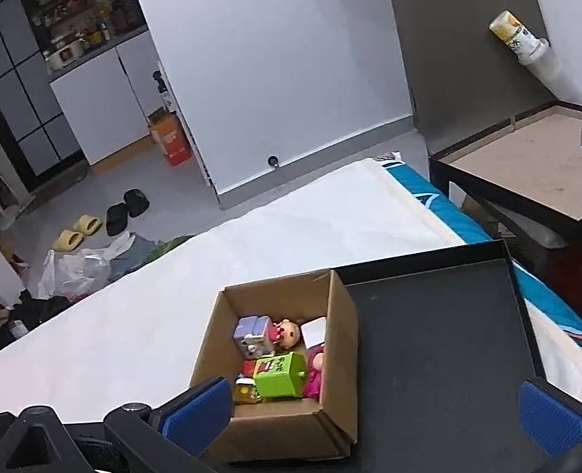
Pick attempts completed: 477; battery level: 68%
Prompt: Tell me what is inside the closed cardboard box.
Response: The cardboard box is actually open, and it holds small colourful toys and blocks.

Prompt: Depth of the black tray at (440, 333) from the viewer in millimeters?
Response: Close to 512 millimetres.

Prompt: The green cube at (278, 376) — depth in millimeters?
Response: Looks like 480 millimetres.

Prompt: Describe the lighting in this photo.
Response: Fairly even indoor lighting

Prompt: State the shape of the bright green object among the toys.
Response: The bright green object is shaped like a cube.

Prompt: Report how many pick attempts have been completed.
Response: 477 pick attempts have been completed.

